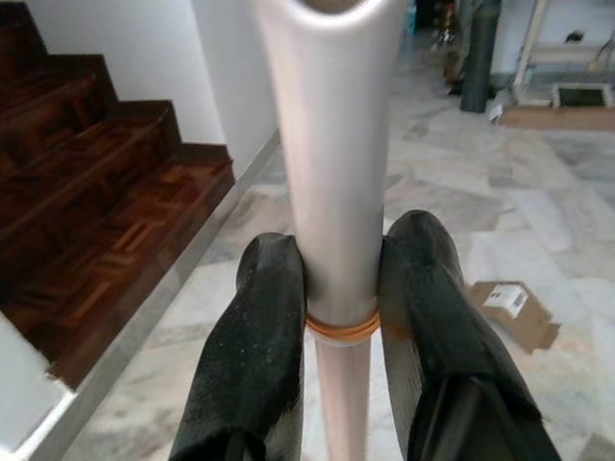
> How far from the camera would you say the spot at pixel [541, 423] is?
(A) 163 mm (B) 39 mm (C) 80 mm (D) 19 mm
C
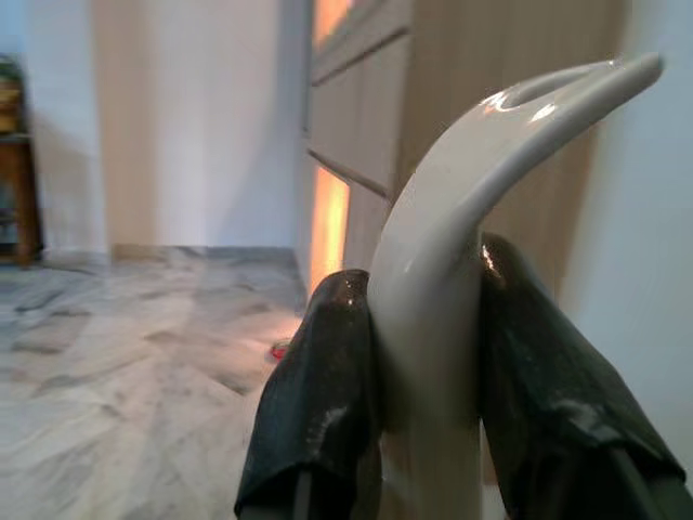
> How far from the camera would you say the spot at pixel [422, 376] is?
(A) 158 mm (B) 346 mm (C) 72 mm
C
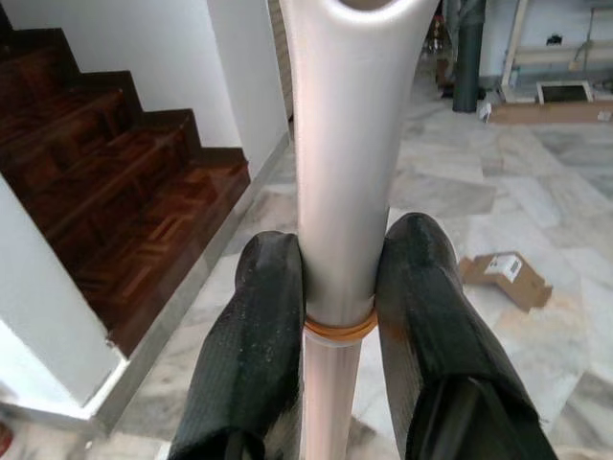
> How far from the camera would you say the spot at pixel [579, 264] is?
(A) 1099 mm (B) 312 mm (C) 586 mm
A
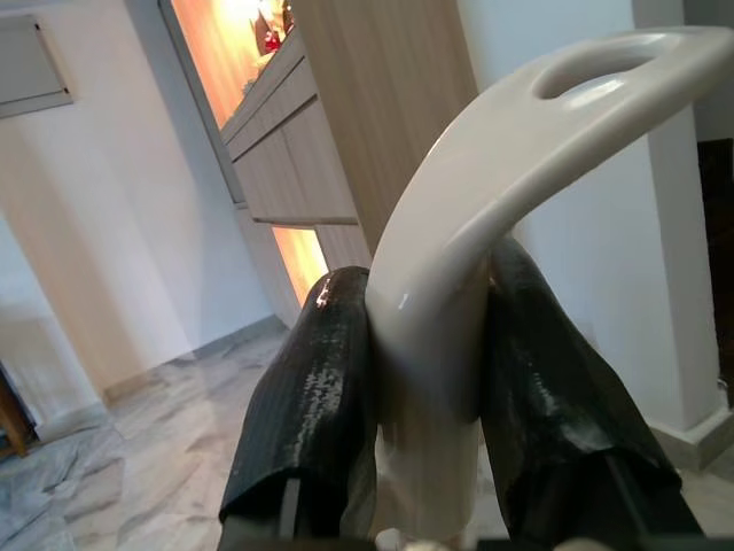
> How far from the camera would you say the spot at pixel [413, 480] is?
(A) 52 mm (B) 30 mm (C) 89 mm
C
